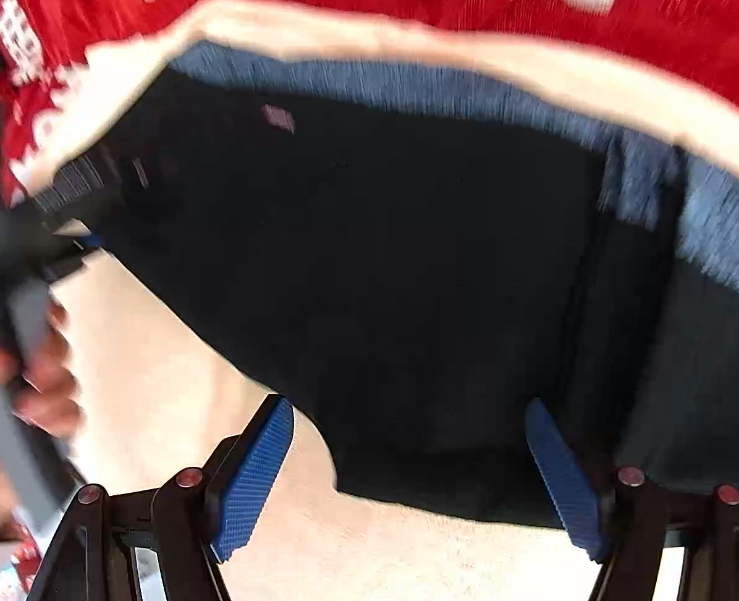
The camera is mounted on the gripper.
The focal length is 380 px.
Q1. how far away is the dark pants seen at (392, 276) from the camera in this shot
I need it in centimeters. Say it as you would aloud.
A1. nineteen centimetres

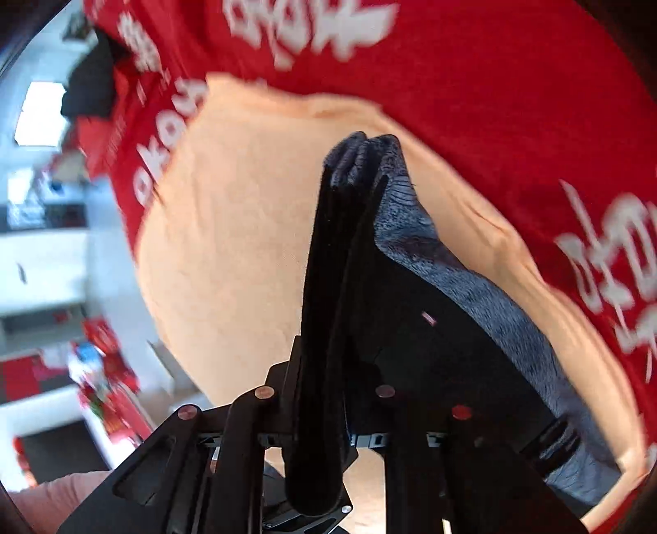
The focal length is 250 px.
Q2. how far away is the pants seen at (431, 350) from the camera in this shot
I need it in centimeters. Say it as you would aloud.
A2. twenty-one centimetres

